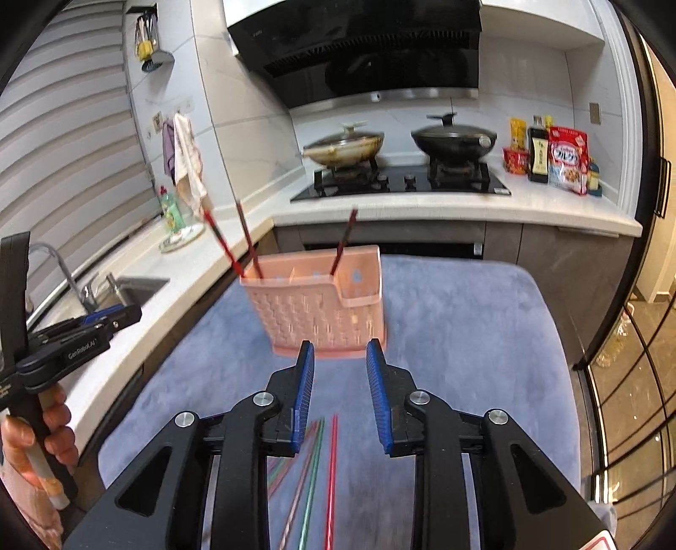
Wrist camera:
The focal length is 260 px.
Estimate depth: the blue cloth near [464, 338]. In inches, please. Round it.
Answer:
15 in or so.
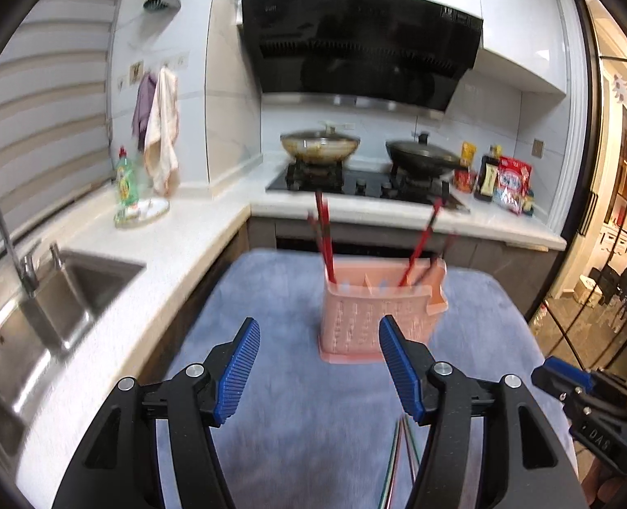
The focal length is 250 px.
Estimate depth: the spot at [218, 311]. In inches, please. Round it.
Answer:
17 in or so.
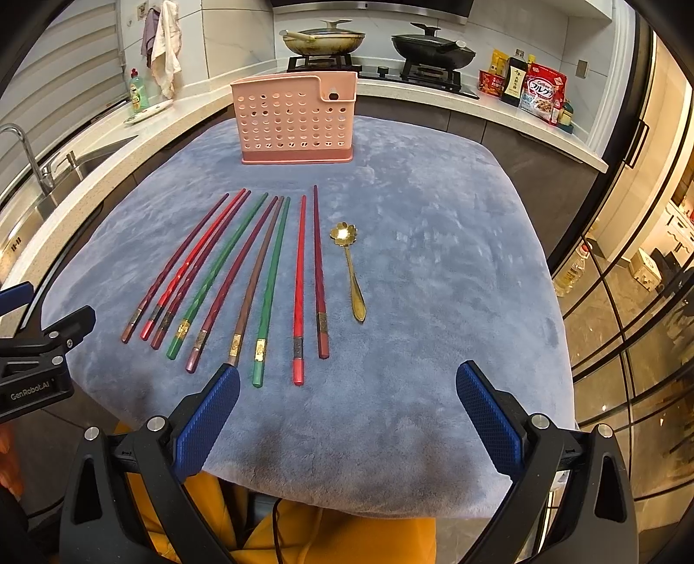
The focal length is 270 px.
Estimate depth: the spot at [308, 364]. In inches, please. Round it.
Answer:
8 in or so.
